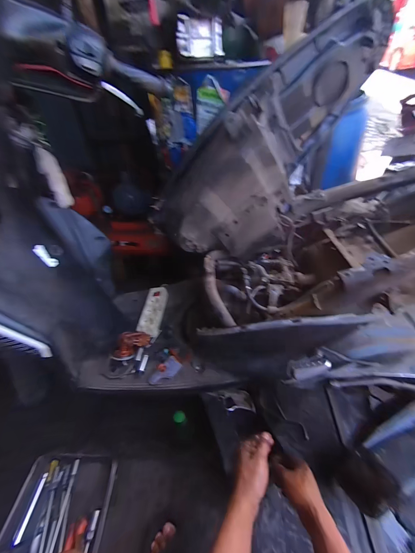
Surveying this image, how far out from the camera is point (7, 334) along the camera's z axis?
398 mm

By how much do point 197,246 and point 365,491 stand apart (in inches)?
26.94

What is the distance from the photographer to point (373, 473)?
1.618 ft

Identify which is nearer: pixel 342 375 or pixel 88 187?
pixel 342 375

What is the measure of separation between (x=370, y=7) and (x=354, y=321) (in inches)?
27.42

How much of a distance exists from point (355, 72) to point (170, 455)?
45.68 inches

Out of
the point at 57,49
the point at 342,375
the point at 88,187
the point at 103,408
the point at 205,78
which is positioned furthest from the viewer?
the point at 88,187

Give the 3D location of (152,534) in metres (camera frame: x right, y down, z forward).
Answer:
(-0.137, 0.646, 0.563)

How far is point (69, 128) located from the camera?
100.8 cm

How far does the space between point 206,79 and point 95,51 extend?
299 millimetres

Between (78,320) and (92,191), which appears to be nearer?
(78,320)

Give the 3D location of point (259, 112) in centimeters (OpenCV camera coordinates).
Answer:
(11.7, -36.8, 50.5)

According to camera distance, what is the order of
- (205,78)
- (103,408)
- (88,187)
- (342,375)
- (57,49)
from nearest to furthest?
(57,49), (342,375), (205,78), (103,408), (88,187)

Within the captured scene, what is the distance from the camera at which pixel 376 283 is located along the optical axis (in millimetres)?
370

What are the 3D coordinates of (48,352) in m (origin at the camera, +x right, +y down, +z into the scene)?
(-0.325, 0.155, 0.459)

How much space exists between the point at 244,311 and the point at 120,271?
793mm

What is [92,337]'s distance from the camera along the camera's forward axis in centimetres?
63.0

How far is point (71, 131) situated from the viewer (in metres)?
1.01

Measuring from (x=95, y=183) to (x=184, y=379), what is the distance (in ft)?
3.37

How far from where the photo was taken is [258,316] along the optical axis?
1.864ft

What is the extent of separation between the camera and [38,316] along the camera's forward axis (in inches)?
20.00

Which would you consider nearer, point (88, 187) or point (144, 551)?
point (144, 551)

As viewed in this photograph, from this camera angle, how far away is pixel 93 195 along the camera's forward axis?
112.9 cm
